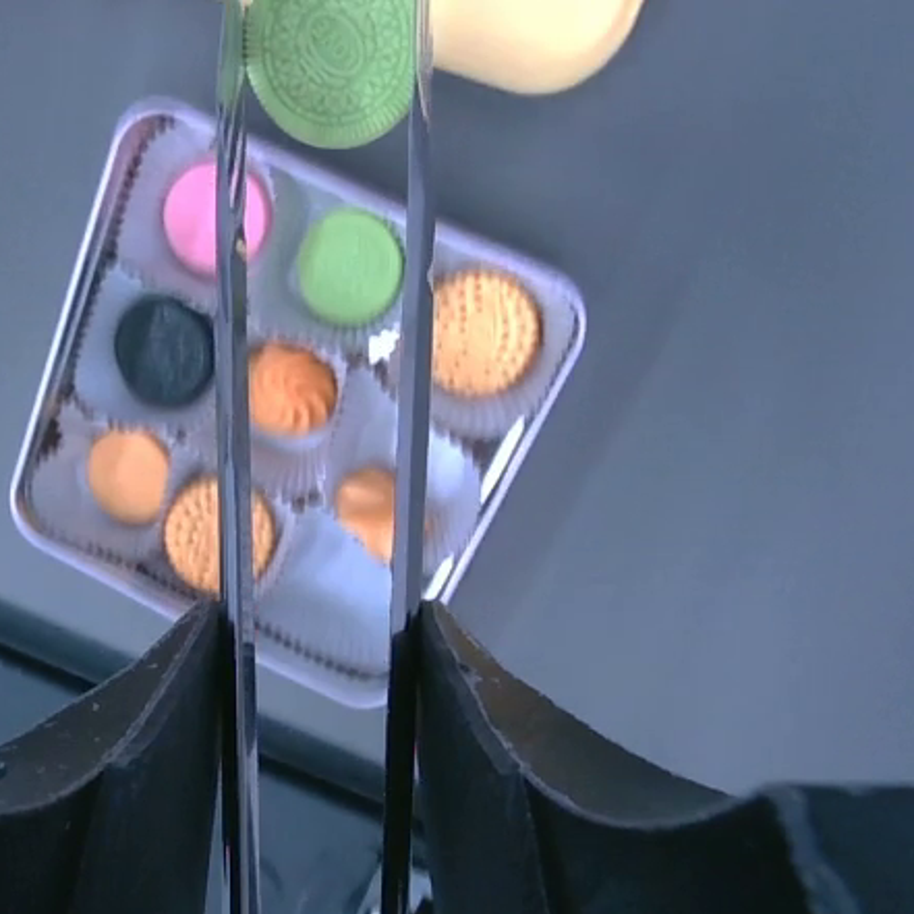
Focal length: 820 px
Q1. If one arm comes in from the left edge of the photo and another from the right, which arm is nearer to the pink disc near x=191, y=197, right or left?
A1. Left

Q2. Which of the image's two halves, right or left, should you print if you want the brown swirl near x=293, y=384 in the print?
A2. Left

Q3. Which way, leftward or rightward in the camera's view, must the green disc near x=330, y=63 be slid to knock into the pink disc near x=191, y=197?
A3. Leftward

Q4. Does the green disc near x=330, y=63 fail to be farther from the lens than the pink disc near x=191, y=197?
A4. Yes

